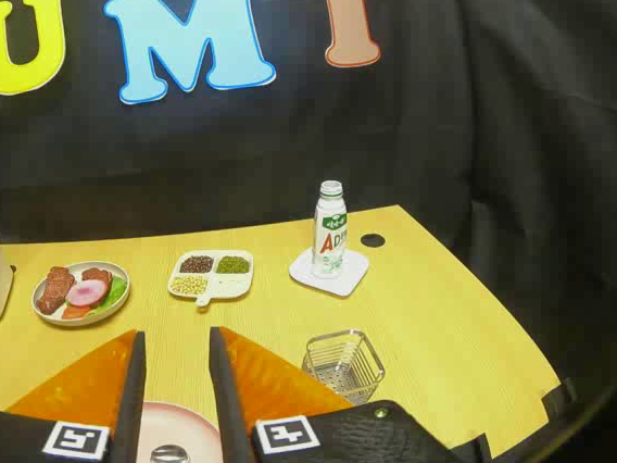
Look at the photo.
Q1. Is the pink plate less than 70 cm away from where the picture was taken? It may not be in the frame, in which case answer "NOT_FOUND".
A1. yep

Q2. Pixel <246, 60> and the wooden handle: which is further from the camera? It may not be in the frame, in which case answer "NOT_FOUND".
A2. NOT_FOUND

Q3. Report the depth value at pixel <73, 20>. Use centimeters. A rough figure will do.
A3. approx. 54 cm

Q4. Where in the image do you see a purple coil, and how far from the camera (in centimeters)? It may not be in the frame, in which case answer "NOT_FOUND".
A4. NOT_FOUND

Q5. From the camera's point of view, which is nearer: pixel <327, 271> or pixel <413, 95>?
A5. pixel <327, 271>

